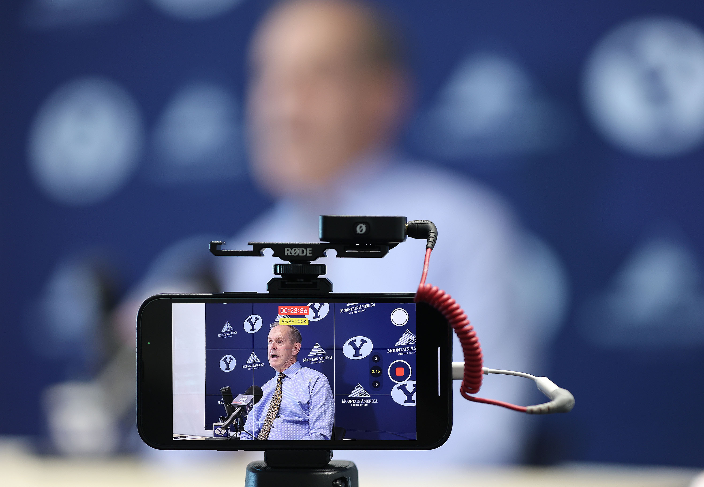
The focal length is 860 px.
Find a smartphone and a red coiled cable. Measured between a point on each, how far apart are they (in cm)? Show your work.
Smartphone: pixel (317, 383), depth: about 42.1 cm
Red coiled cable: pixel (462, 334), depth: about 39.1 cm
Offset in the image plane: about 7.2 cm
Depth offset = 42.1 - 39.1 = 3.0 cm
Straight-line distance = sqrt(offset in the image plane^2 + depth offset^2) = sqrt(7.2^2 + 3.0^2) = 7.8 cm
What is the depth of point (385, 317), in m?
0.418
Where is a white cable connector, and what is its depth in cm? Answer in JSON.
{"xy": [542, 383], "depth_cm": 41.0}
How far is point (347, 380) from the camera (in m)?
0.420
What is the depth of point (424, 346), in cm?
41.2
